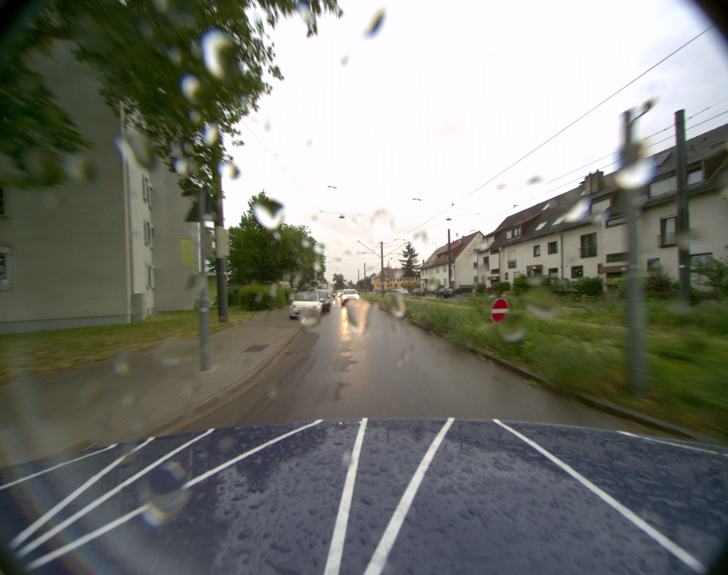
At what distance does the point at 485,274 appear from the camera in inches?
1534

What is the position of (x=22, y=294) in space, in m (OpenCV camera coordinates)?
(-13.20, 0.18, 9.83)

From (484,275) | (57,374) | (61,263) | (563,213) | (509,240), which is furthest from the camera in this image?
(484,275)

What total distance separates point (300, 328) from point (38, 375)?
727 cm

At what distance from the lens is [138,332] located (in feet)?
31.4

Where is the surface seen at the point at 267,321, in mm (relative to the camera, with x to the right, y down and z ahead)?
(-5080, 1630, 13308)

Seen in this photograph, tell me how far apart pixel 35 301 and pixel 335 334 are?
11872 millimetres

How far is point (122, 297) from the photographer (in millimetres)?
11364

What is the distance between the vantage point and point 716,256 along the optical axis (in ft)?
49.6

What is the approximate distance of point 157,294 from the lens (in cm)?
1726

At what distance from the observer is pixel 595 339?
7.62 metres

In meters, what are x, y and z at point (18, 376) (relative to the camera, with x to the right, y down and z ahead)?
(-6.65, 1.66, 4.91)

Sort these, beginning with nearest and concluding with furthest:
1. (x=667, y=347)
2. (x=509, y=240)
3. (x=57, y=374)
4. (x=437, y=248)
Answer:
1. (x=57, y=374)
2. (x=667, y=347)
3. (x=509, y=240)
4. (x=437, y=248)

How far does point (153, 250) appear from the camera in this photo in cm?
1713

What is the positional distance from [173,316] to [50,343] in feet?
22.9

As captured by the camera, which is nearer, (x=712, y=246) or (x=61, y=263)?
(x=61, y=263)

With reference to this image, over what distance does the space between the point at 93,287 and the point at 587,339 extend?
18417mm

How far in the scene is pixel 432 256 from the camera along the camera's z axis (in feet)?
222

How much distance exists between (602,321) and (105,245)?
68.3ft

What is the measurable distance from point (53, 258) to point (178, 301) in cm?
787

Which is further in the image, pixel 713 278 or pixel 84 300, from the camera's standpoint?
pixel 713 278

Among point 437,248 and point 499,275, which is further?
point 437,248

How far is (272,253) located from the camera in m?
24.0
